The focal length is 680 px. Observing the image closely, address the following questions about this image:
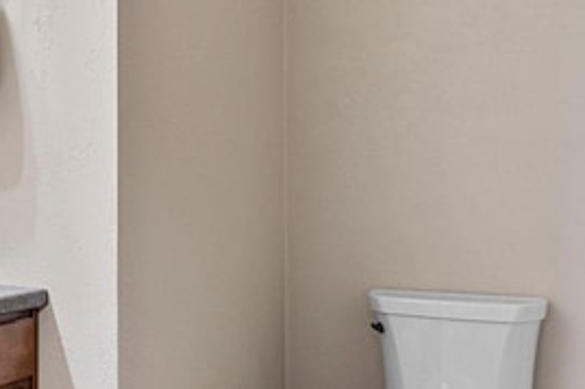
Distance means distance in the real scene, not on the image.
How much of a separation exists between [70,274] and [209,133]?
1.84ft

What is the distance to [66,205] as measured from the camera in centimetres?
143

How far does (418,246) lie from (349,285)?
0.25 m

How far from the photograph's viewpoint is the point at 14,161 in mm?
1489

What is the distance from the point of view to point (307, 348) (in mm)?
2308

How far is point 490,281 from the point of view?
2.13m

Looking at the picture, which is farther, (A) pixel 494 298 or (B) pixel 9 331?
(A) pixel 494 298

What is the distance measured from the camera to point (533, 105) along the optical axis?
2114 millimetres

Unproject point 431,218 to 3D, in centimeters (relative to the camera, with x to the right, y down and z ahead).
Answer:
(40, 7, 219)

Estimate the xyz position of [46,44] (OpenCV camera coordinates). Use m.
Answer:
(-0.55, -0.34, 1.46)

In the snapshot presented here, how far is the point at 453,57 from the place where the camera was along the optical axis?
2.18 m

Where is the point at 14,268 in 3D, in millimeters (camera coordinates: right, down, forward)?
(-649, 174, 1485)

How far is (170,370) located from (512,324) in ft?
3.03

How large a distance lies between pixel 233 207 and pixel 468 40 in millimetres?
860

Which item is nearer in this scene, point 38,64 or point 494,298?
point 38,64

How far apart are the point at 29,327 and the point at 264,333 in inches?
34.7

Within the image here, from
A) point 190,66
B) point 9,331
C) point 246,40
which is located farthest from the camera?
point 246,40

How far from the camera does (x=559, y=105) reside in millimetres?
2091

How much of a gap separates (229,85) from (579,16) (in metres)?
0.96

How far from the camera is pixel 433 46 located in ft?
7.21

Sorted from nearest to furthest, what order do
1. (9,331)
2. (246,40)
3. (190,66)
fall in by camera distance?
(9,331) → (190,66) → (246,40)

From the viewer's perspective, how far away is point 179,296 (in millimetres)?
1628

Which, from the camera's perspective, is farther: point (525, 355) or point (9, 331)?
point (525, 355)
